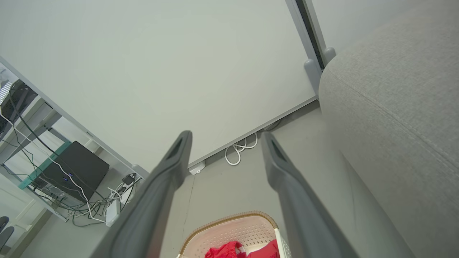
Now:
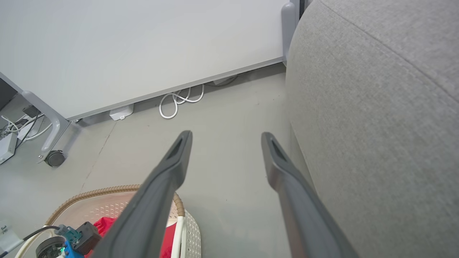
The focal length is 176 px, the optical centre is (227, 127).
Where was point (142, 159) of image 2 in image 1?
[224, 201]
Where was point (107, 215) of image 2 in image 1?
[214, 246]
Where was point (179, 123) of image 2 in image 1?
[244, 167]
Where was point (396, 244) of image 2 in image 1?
[408, 200]
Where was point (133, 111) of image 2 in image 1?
[206, 165]
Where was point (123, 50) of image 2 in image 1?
[198, 123]
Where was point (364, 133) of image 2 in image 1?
[373, 146]
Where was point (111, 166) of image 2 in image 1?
[201, 211]
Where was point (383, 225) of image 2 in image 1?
[400, 193]
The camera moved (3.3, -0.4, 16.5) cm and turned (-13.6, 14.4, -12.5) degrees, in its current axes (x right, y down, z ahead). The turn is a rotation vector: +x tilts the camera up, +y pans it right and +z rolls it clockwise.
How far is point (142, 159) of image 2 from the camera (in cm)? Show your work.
Same point in image 1: (224, 201)
Lens distortion: small
Corrected for the turn = (224, 201) rotated by (13.6, -14.4, 12.5) degrees = (169, 151)
Shift in x = 169 − 142 = 27 px
Pixels from centre = 169 − 227 = -58 px
Depth = (focal length × move right − pixels from centre × move ahead) / shift = (176 × 3.3 − (-58) × 16.5) / 27 = (580.8 − (-957)) / 27 = 1537.8 / 27 = 57.0 cm
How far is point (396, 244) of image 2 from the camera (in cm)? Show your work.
Same point in image 1: (408, 200)
Lens distortion: too large to triangulate
Depth by eye ≈ 11.0 cm
